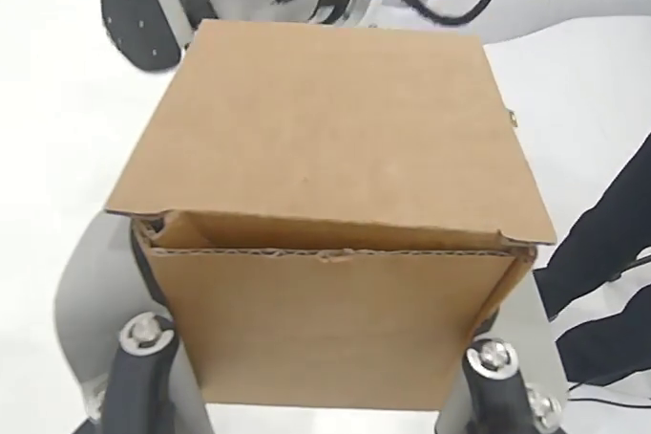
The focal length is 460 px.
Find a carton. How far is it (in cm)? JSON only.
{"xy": [338, 141], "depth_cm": 10.2}
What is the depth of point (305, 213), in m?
0.087
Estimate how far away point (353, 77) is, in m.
0.117
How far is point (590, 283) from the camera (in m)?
1.098
